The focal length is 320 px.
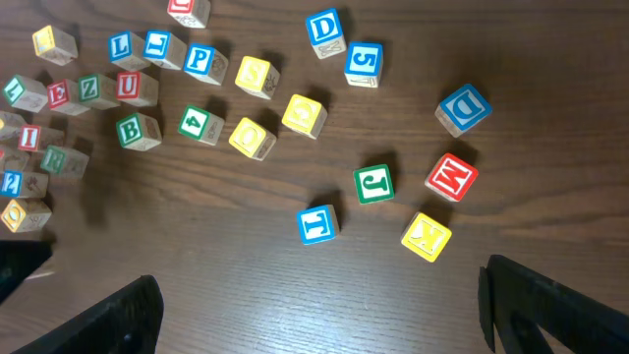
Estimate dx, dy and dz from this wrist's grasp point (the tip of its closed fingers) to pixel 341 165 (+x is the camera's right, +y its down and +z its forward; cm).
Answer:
(3.0, -4.4, 21.7)

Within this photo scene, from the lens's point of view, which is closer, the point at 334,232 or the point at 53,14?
the point at 334,232

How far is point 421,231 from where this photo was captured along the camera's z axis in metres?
0.262

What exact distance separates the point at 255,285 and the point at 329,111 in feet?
0.629

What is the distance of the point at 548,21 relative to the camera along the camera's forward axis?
0.278 metres

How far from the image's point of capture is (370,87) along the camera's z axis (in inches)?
12.24

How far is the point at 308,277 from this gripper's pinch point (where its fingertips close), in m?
0.226

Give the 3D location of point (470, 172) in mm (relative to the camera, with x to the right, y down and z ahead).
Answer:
(128, -2, 256)

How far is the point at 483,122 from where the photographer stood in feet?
0.933

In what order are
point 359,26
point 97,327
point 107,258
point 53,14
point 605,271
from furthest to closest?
point 53,14 → point 107,258 → point 359,26 → point 605,271 → point 97,327

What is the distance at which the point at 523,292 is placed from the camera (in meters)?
0.076

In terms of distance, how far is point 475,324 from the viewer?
273mm

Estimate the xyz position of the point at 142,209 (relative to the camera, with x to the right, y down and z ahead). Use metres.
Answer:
(-0.193, 0.039, 0.363)

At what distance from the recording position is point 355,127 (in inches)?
12.28

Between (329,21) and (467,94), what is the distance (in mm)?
139

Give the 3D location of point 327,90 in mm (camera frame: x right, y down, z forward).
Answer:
(16, -85, 321)

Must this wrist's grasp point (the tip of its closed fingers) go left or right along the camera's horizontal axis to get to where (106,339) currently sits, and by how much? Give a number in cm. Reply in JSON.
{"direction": "left", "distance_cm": 4.6}

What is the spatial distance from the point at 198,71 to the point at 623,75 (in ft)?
1.247

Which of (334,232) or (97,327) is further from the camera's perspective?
(334,232)

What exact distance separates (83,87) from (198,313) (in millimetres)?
286

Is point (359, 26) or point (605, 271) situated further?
point (359, 26)

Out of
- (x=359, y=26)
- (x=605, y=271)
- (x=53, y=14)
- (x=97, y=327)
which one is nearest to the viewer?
(x=97, y=327)

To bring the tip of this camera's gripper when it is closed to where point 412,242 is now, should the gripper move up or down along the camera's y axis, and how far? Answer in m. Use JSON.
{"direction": "down", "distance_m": 0.020}

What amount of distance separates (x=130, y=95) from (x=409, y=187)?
307 mm

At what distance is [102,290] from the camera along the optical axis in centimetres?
36.9

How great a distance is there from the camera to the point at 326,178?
315mm

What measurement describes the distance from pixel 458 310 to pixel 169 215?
12.05 inches
